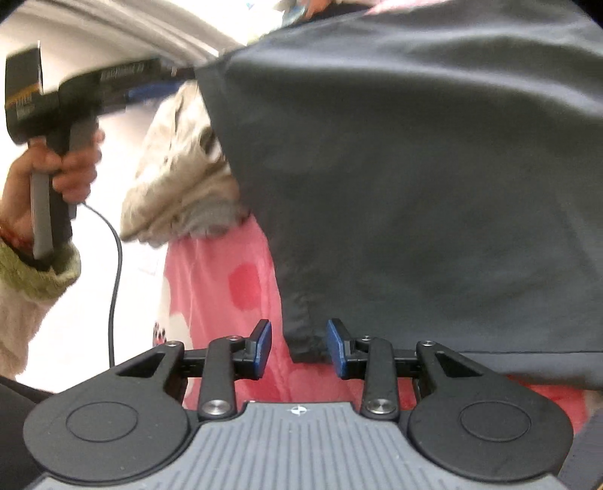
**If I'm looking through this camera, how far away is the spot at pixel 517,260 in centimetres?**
10.6

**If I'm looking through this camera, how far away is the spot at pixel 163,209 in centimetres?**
30.3

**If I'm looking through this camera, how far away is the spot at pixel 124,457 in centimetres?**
3.6

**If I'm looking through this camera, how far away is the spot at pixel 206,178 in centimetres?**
25.4

